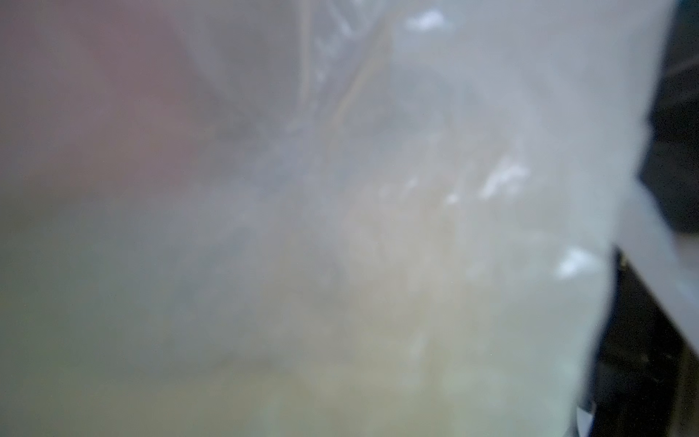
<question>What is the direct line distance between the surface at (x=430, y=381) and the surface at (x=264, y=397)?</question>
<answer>4.8 cm</answer>
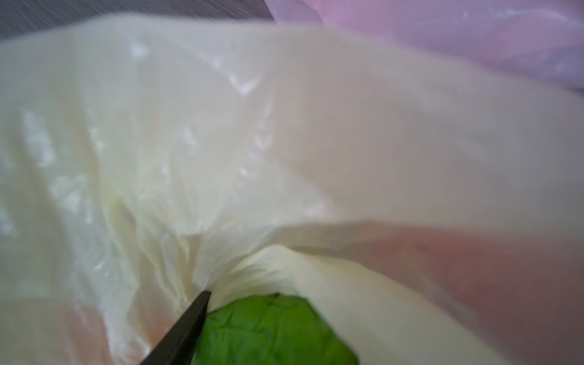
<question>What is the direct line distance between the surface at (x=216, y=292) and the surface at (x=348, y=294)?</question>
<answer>5.1 cm</answer>
